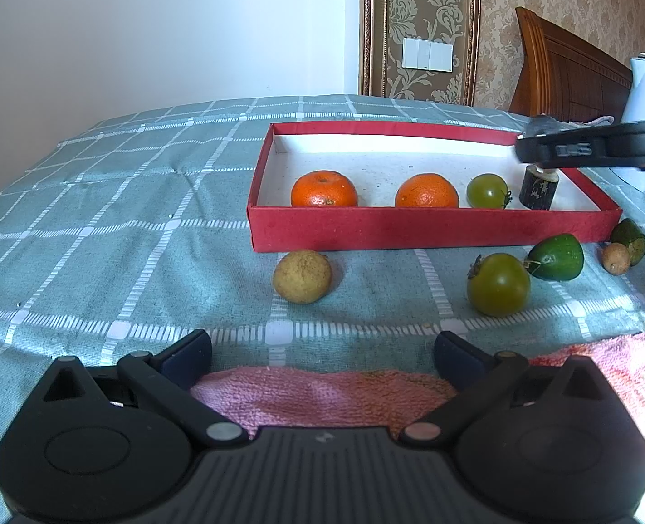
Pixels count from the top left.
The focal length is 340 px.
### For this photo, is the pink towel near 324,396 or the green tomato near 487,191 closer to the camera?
pink towel

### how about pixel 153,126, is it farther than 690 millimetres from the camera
No.

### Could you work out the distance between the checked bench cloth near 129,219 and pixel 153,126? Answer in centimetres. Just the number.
33

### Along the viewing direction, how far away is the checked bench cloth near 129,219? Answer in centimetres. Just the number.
25

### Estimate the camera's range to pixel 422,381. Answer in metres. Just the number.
0.12

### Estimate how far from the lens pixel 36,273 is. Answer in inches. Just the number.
8

